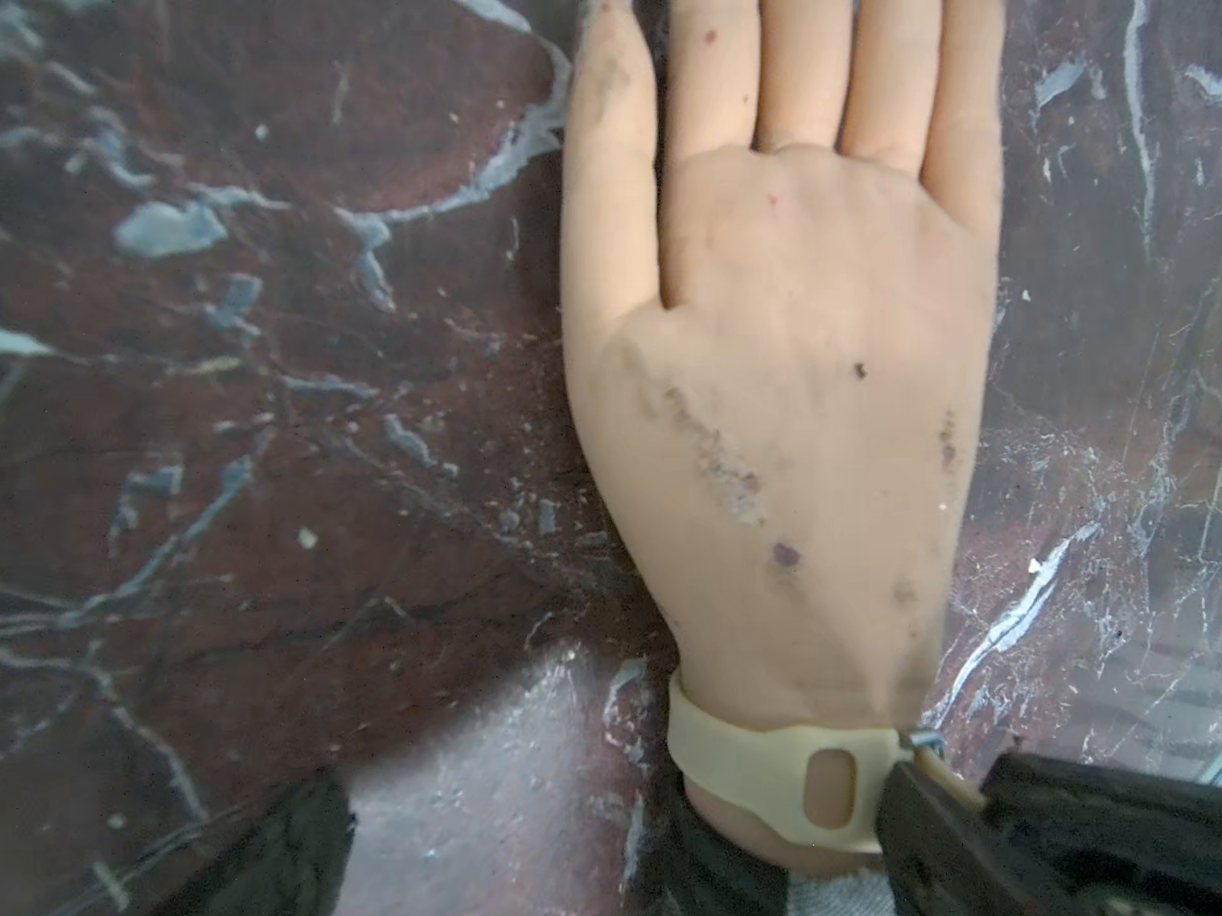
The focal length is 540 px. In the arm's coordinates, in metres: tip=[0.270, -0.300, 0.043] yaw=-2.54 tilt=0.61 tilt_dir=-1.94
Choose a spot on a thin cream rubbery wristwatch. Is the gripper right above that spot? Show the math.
Thin cream rubbery wristwatch: at (752, 753)
Where the gripper would land: (544, 708)
Error right in the picture ≈ 0.028 m
Error up in the picture ≈ 0.002 m
Picture right, in the arm's axes = (cos(yaw), sin(yaw)) = (cos(-2.54), sin(-2.54)) = (-0.824, -0.566)
Picture up, in the arm's axes = (-sin(yaw), cos(yaw)) = (0.566, -0.824)
Move = error right · picture right + error up · picture up = 0.028 · (-0.824, -0.566) + 0.002 · (0.566, -0.824) = (-0.022, -0.017) m
Goal = tip + move = (0.270, -0.300) + (-0.022, -0.017) = (0.248, -0.317) m
Distance to move = √((-0.022)² + (-0.017)²) = 0.028 m
Lined up (within 0.02 m)? 0.028 ≥ 0.02, so no
